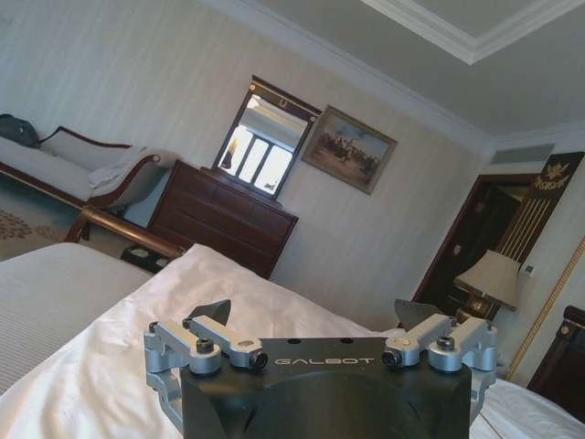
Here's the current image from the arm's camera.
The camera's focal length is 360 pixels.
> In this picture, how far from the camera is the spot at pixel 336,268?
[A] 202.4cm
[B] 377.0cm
[B]
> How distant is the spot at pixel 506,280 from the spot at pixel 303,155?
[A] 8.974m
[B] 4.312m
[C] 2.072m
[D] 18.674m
[C]
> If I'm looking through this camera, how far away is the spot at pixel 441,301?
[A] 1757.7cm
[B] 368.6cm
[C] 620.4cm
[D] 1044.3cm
[B]
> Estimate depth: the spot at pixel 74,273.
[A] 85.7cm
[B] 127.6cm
[B]
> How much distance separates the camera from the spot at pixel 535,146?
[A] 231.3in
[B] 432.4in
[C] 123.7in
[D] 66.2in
[C]
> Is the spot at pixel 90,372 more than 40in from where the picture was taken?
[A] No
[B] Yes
[A]
